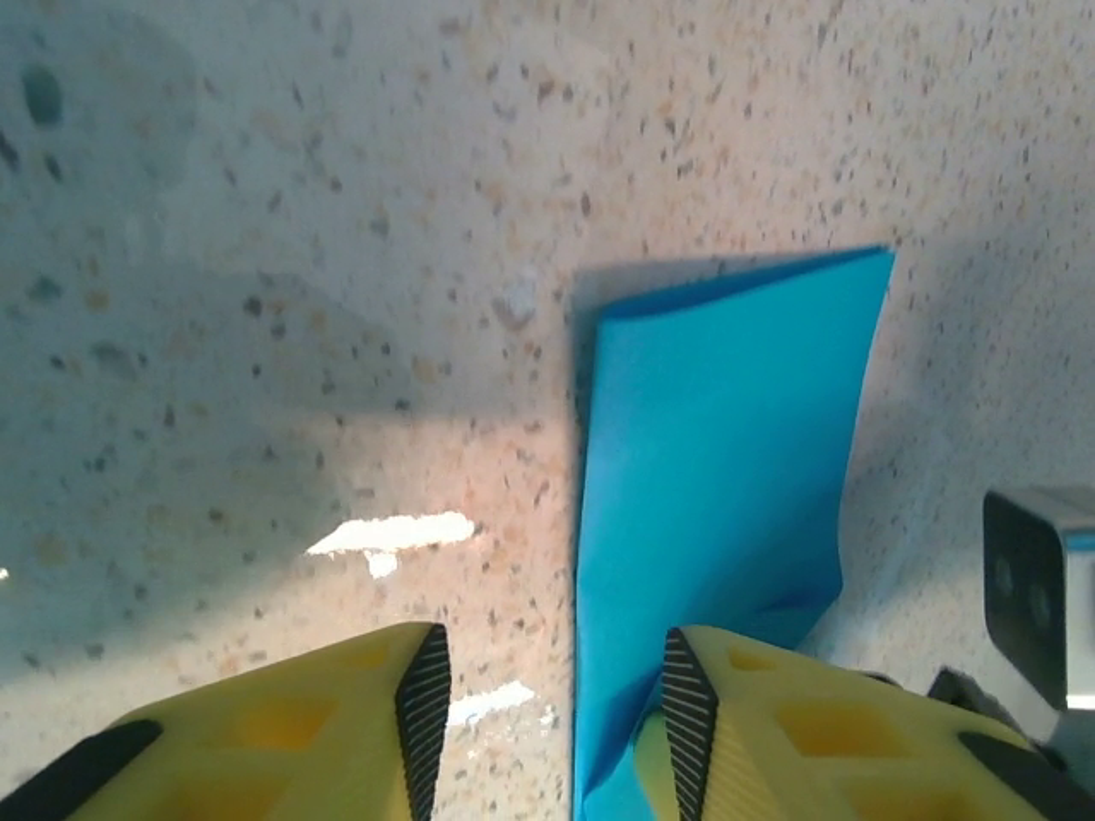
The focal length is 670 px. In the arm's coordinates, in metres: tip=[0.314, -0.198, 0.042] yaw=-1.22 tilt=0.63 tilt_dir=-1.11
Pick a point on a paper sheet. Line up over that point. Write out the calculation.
Paper sheet: pixel (719, 462)
Going straight down, the gripper lands at: (449, 545)
Offset right in the image ≈ 0.066 m
Offset up in the image ≈ -0.003 m
Image right, in the arm's axes = (cos(yaw), sin(yaw)) = (cos(-1.22), sin(-1.22)) = (0.344, -0.939)
Image up, in the arm's axes = (-sin(yaw), cos(yaw)) = (0.939, 0.344)
Move = offset right * image right + offset up * image up = 0.066 * (0.344, -0.939) + (-0.003) * (0.939, 0.344) = (0.020, -0.063) m
New position = tip + move = (0.314, -0.198) + (0.020, -0.063) = (0.334, -0.261) m
Length of the move = sqrt(0.020^2 + (-0.063)^2) = 0.066 m
Lined up already (within 0.02 m)? 0.066 >= 0.02, so no
